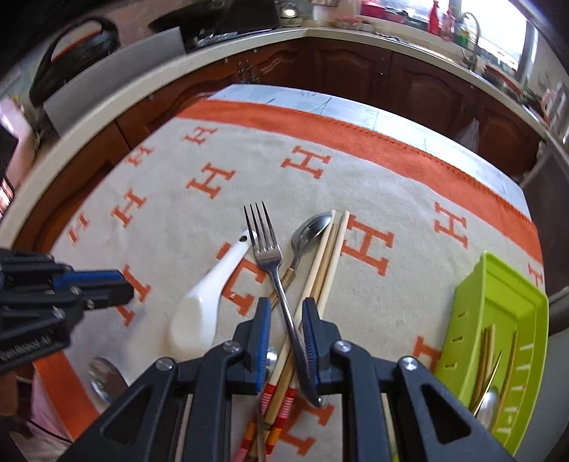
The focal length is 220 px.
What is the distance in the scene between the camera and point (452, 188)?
0.216m

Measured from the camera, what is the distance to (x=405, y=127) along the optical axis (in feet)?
0.981

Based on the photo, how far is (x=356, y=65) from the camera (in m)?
0.677

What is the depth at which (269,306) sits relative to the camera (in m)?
0.112

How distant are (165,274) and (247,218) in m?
0.090

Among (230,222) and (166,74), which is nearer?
(230,222)

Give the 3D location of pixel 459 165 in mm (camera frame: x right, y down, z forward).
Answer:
(265, -107, 249)

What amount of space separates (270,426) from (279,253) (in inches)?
5.16

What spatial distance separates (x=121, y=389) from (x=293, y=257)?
0.630 ft

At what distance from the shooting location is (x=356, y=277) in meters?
0.163

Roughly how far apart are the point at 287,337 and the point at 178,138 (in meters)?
0.316

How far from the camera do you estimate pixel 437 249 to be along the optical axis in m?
0.172

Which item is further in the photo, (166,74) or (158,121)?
(158,121)

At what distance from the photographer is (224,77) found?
485 mm

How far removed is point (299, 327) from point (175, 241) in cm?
13.6

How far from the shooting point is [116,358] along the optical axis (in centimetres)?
12.8

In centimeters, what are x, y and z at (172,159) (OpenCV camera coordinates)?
(-15.2, -10.0, 26.5)

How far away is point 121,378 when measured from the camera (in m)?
0.117

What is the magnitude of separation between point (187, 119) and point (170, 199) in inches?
8.07

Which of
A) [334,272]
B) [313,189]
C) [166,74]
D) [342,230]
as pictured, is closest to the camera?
[334,272]

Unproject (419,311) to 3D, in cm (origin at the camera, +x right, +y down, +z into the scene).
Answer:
(10.7, 6.2, 14.3)

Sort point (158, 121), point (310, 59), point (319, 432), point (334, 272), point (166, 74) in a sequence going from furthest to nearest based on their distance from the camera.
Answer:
point (310, 59), point (158, 121), point (166, 74), point (334, 272), point (319, 432)

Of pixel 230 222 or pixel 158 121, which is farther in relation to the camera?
pixel 158 121
